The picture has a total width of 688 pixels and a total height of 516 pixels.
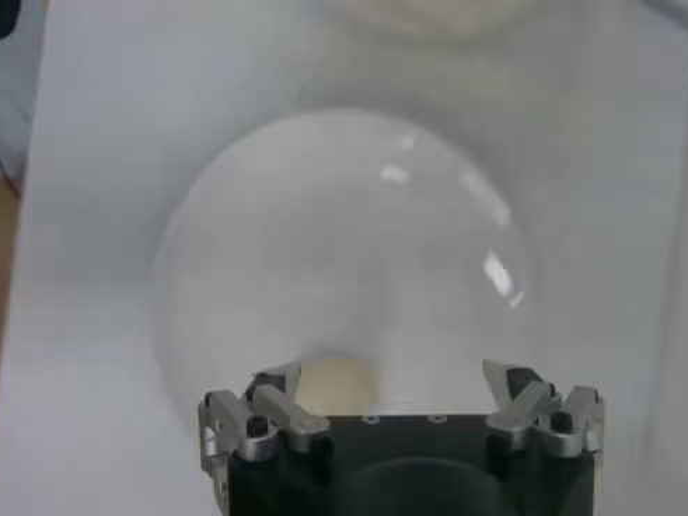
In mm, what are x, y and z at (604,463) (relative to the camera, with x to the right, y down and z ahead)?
(266, 209, 448)

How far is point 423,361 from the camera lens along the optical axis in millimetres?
396

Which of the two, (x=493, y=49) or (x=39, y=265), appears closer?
(x=39, y=265)

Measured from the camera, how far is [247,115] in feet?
1.216

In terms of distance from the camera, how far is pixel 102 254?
35.3 cm

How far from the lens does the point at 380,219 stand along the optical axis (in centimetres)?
38.6

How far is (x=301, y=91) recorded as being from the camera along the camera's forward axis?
378 mm

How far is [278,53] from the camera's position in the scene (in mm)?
374

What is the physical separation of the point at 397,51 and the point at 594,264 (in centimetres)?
27.4

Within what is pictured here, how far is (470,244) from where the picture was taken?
1.294 feet

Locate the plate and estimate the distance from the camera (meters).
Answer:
(342,253), 0.382 meters

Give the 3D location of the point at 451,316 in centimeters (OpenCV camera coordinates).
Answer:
(9.5, 5.1, 40.0)

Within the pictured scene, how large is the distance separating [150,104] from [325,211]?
0.153m

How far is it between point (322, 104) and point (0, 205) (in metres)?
0.907

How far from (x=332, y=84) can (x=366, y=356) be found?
0.227 metres

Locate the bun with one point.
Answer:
[336, 386]

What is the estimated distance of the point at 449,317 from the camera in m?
0.400

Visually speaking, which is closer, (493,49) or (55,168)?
(55,168)
